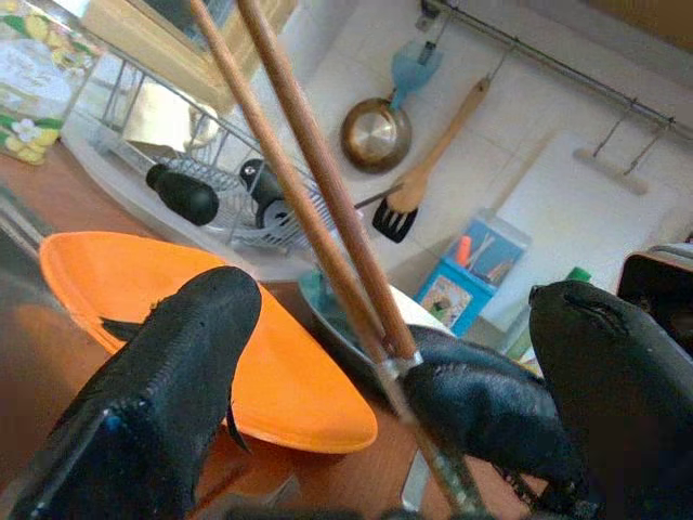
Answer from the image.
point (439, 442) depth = 133 millimeters.
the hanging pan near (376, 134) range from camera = 851 millimeters.
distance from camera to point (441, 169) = 835 millimeters.
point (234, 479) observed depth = 208 millimeters.
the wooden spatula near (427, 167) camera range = 827 millimeters.
